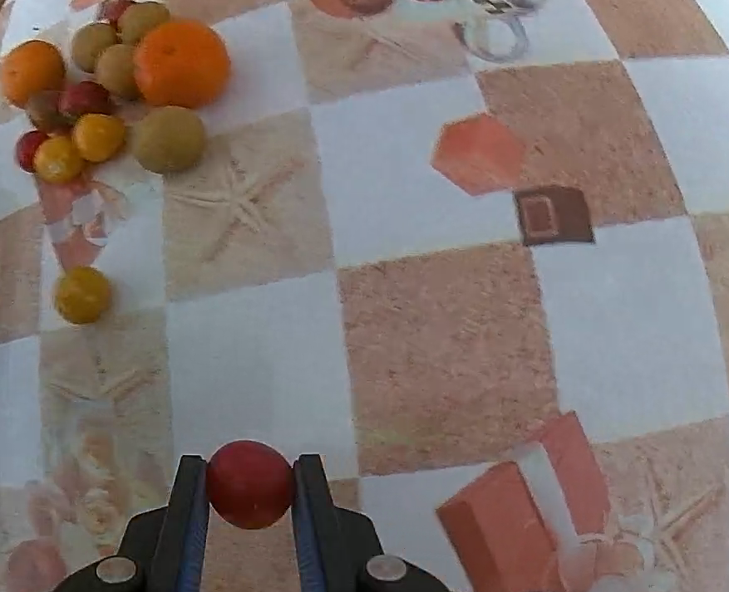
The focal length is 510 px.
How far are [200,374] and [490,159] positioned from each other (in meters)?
0.124

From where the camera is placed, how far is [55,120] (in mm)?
196

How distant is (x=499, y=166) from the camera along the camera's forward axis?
167mm

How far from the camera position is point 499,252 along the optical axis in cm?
16.0

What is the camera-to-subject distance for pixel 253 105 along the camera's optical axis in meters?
0.191

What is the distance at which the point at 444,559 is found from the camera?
0.455 feet

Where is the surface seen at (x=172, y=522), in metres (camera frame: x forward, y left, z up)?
(0.080, 0.033, -0.041)

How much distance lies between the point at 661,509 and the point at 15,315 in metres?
0.262

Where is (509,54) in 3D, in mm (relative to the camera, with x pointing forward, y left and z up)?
(178, -60, 93)

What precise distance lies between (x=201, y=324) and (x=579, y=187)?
13.9cm

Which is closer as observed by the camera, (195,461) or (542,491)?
(195,461)

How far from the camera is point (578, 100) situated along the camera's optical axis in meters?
0.169

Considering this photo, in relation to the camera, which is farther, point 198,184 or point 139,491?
point 198,184

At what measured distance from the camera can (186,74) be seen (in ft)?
0.563

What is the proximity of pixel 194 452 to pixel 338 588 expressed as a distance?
10.5cm

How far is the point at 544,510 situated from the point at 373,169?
12.3 cm

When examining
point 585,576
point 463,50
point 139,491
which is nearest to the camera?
point 585,576

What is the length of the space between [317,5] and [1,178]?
180mm

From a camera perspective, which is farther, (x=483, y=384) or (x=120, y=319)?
(x=120, y=319)

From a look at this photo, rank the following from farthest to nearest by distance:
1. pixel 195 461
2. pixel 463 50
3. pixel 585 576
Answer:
pixel 463 50 > pixel 585 576 > pixel 195 461

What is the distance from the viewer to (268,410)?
15.9cm

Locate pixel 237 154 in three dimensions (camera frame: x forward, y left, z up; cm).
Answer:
(18.6, 4.6, 5.5)

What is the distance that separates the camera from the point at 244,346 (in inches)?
6.54
